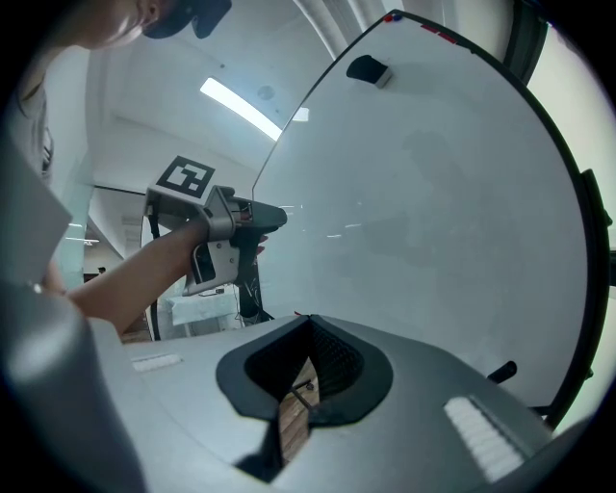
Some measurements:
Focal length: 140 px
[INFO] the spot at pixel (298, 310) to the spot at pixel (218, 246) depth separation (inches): 13.8
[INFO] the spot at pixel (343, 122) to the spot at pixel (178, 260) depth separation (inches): 6.3
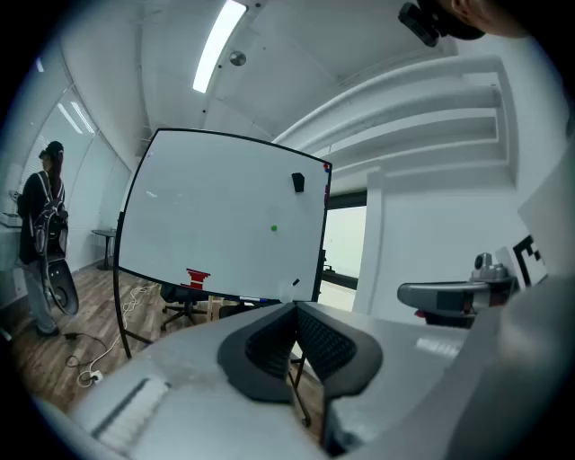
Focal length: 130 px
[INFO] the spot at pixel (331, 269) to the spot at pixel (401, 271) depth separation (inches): 32.5
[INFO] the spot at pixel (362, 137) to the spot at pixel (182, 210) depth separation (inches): 6.9
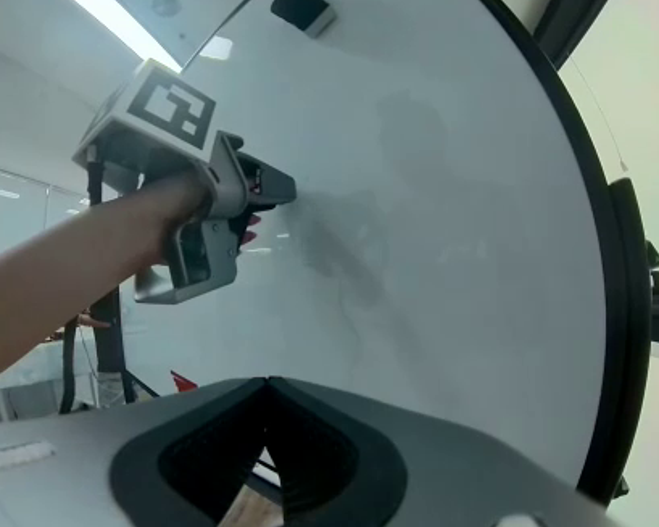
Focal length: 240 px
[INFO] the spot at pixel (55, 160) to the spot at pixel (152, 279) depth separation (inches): 50.8
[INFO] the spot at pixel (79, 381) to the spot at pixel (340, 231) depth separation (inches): 39.7
